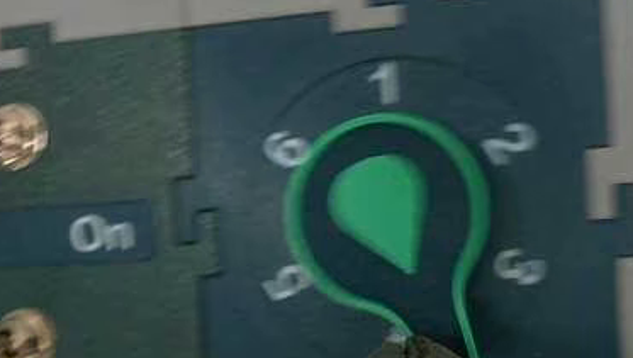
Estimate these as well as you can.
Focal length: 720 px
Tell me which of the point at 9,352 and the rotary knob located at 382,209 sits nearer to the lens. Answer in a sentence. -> The nearer one is the rotary knob located at 382,209.
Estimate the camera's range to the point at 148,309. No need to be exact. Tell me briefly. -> Roughly 181 mm.
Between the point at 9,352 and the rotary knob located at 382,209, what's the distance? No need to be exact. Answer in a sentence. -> It comes to 105 mm.
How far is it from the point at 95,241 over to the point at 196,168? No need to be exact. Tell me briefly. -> Best guess: 32 mm.
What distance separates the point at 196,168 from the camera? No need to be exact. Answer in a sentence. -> I'd say 180 mm.
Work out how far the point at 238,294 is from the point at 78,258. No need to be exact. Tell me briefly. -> 43 mm or so.
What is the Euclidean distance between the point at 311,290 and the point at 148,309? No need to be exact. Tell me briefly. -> ~42 mm
